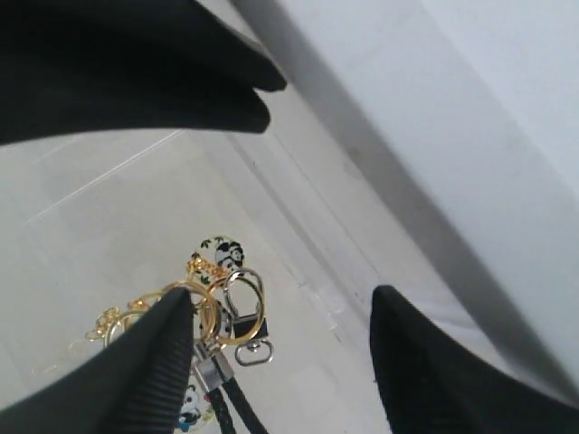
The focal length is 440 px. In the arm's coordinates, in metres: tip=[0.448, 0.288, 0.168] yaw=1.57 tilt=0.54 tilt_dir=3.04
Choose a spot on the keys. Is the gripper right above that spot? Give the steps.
Keys: pixel (213, 308)
Where the gripper would land: (270, 301)
Offset right in the image ≈ -0.027 m
Offset up in the image ≈ -0.004 m
Image right, in the arm's axes = (cos(yaw), sin(yaw)) = (cos(1.57), sin(1.57)) = (0.001, 1.000)
Image up, in the arm's axes = (-sin(yaw), cos(yaw)) = (-1.000, 0.001)
Move = offset right · image right + offset up · image up = -0.027 · (0.001, 1.000) + (-0.004) · (-1.000, 0.001) = (0.004, -0.027) m
New position = tip + move = (0.448, 0.288) + (0.004, -0.027) = (0.452, 0.261) m
Length of the move = √(0.004² + (-0.027)²) = 0.027 m
Lined up (within 0.02 m)? 0.027 ≥ 0.02, so no
